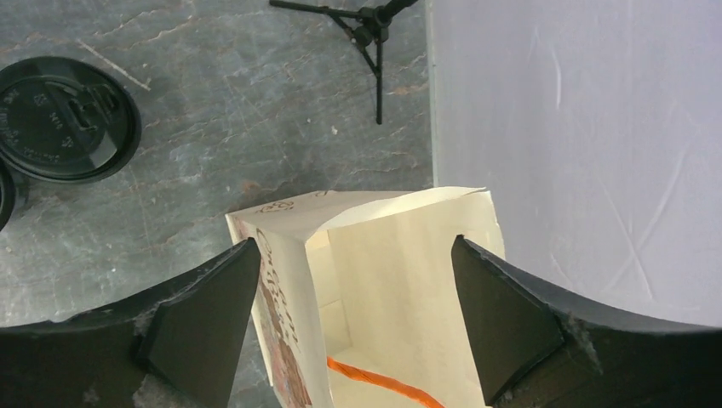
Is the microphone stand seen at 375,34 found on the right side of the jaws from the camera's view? Yes
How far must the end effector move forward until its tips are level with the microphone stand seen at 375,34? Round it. 0.32 meters
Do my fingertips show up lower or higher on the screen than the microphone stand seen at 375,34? Lower
